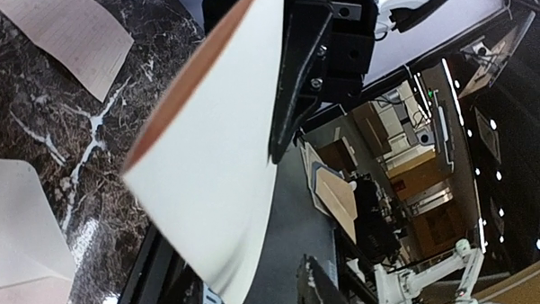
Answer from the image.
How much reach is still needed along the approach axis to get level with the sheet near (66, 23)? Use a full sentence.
Along the tool axis, the sheet near (66, 23) sits beyond the tool tip by 268 millimetres.

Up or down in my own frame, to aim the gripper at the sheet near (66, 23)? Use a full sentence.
To aim directly at the sheet near (66, 23), the end effector must shift, in its own frame, up.

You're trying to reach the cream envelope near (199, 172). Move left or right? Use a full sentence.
From the hand's current position, the cream envelope near (199, 172) is to the left.

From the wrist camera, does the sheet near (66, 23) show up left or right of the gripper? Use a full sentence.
To reach the sheet near (66, 23), the hand has to go left.

